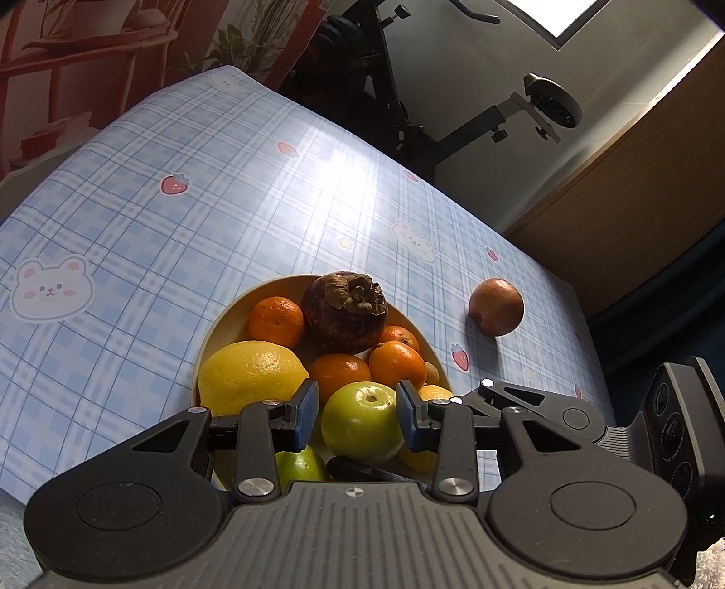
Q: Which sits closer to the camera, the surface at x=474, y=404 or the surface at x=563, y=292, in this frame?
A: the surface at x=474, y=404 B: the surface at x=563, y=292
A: A
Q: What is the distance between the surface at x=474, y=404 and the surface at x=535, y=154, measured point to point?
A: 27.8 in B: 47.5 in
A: B
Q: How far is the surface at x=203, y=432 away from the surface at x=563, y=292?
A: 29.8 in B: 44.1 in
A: A
